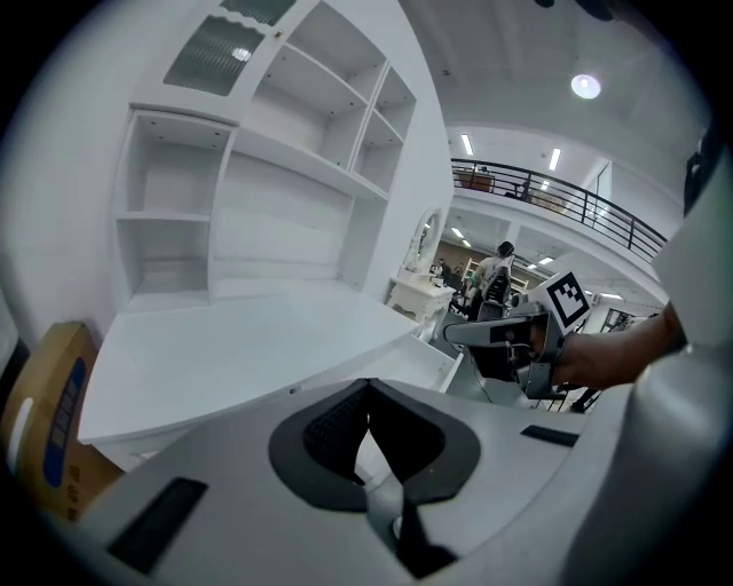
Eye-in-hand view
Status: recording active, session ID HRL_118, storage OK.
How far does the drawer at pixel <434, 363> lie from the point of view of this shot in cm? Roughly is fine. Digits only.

68

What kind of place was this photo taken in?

It is a large indoor room with white furniture and a railed upper level.

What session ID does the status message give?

HRL_118

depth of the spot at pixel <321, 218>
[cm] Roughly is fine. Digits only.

84

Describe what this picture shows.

A wide-angle view over a gripper's dark fingers shows a white desk with empty shelves, a cardboard box on the left, and a person's arm with a device bearing a black-and-white marker on the right.

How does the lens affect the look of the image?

Strong fisheye distortion with dark corners

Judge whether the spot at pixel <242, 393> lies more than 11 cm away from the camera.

yes

